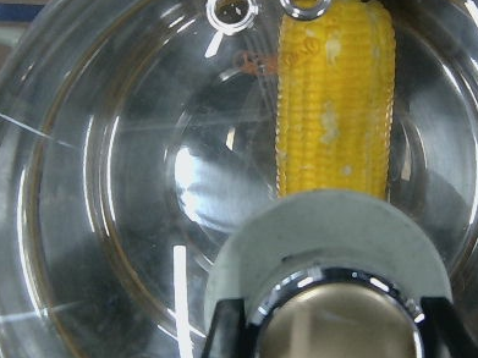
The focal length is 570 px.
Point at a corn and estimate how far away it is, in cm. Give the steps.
Location: (338, 58)
Opposite edges: (279, 94), (393, 96)
Size in the image = √((393 − 279)² + (96 − 94)²) = 114 px
True size ≈ 4.9 cm
Depth = focal length × true size ÷ size in the image = 570 × 4.9 ÷ 114 = 24.5 cm
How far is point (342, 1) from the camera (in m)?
0.230
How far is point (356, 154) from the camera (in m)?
0.237
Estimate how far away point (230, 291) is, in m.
0.155
